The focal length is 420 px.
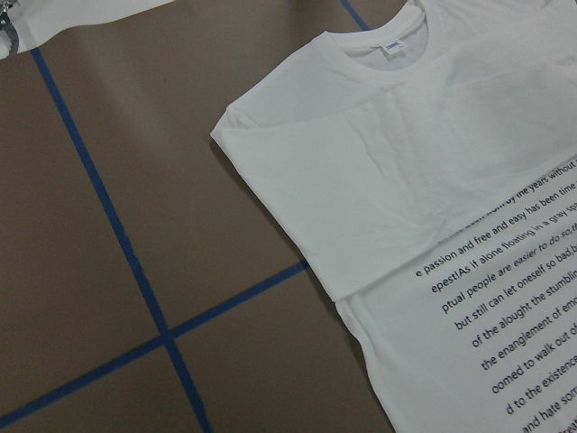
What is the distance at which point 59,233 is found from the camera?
42.8 centimetres

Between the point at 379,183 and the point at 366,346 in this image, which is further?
the point at 379,183

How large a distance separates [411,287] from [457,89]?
0.909ft

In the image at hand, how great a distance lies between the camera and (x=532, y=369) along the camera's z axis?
0.419 m

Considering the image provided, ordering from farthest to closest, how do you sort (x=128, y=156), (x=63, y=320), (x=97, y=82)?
(x=97, y=82) > (x=128, y=156) > (x=63, y=320)

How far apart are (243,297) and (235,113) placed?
219 mm

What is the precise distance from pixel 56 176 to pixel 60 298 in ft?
0.439

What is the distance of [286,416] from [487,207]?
1.038 ft

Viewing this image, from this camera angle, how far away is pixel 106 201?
0.445m

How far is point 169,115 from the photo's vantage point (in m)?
0.492

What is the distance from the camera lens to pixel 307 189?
0.471 m

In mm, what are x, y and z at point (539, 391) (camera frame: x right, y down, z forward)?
(248, 170, 413)

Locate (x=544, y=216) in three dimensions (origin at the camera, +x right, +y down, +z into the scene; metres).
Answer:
(0.294, -0.003, 0.482)

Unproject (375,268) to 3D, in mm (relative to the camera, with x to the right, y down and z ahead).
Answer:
(91, 52, 441)

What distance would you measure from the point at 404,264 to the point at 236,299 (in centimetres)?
18.0

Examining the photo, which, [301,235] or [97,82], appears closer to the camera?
[301,235]

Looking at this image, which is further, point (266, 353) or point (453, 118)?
point (453, 118)

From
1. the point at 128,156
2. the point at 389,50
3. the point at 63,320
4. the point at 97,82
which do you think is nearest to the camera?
the point at 63,320

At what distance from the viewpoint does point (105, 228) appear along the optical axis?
43.4cm

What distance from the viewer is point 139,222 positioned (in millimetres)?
440

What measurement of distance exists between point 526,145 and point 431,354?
0.291 m

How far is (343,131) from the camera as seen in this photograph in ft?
1.657

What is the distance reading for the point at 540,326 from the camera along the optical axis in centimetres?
43.7
